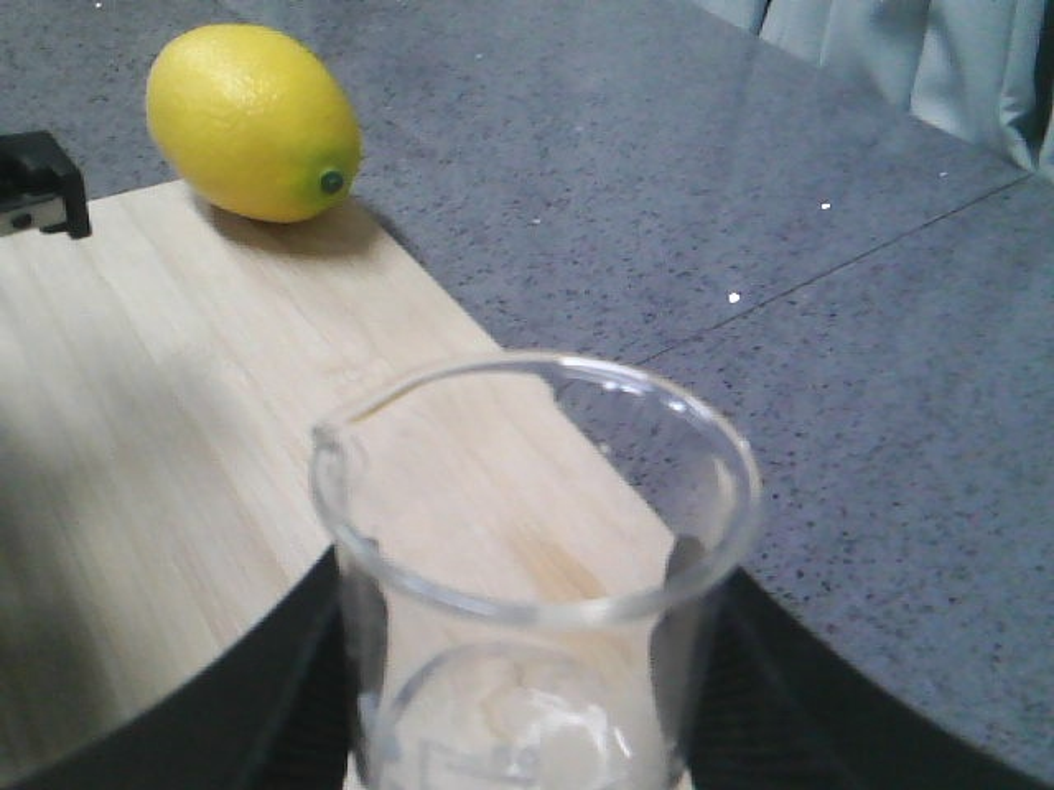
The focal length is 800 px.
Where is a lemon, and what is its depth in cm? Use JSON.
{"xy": [251, 119], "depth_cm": 26.4}
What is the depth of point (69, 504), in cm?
21.2
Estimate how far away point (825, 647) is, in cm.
8.5
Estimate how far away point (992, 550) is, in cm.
25.6
